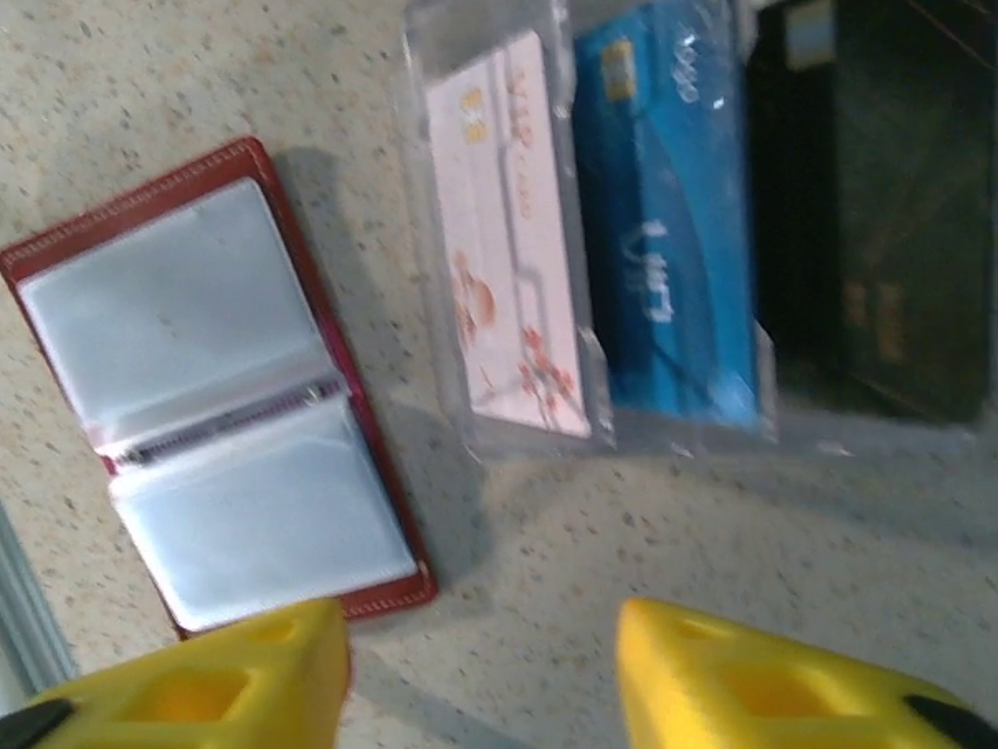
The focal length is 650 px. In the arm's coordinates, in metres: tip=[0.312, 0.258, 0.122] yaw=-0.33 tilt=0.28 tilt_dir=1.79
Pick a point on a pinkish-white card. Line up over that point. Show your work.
Pinkish-white card: at (489, 111)
Where the gripper would land: (526, 454)
Offset right in the image ≈ -0.008 m
Offset up in the image ≈ 0.084 m
Image right, in the arm's axes = (cos(yaw), sin(yaw)) = (cos(-0.33), sin(-0.33)) = (0.946, -0.324)
Image up, in the arm's axes = (-sin(yaw), cos(yaw)) = (0.324, 0.946)
Move = offset right * image right + offset up * image up = -0.008 * (0.946, -0.324) + 0.084 * (0.324, 0.946) = (0.020, 0.082) m
Goal = tip + move = (0.312, 0.258) + (0.020, 0.082) = (0.332, 0.340) m
Length of the move = sqrt(0.020^2 + 0.082^2) = 0.084 m
Lined up already (within 0.02 m)? 0.084 >= 0.02, so no
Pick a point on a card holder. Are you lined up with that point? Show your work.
Card holder: at (177, 310)
Where the gripper would land: (526, 454)
Offset right in the image ≈ -0.111 m
Offset up in the image ≈ 0.036 m
Image right, in the arm's axes = (cos(yaw), sin(yaw)) = (cos(-0.33), sin(-0.33)) = (0.946, -0.324)
Image up, in the arm's axes = (-sin(yaw), cos(yaw)) = (0.324, 0.946)
Move = offset right * image right + offset up * image up = -0.111 * (0.946, -0.324) + 0.036 * (0.324, 0.946) = (-0.093, 0.070) m
Goal = tip + move = (0.312, 0.258) + (-0.093, 0.070) = (0.219, 0.328) m
Length of the move = sqrt((-0.093)^2 + 0.070^2) = 0.116 m
Lined up (within 0.02 m)? 0.116 >= 0.02, so no
